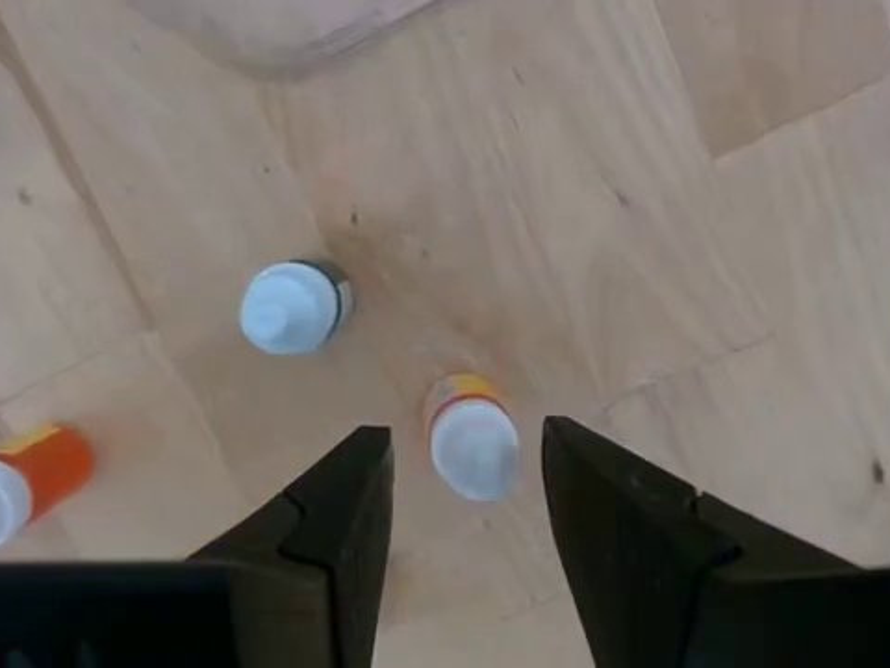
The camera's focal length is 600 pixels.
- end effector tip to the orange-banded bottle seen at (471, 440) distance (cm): 0.1
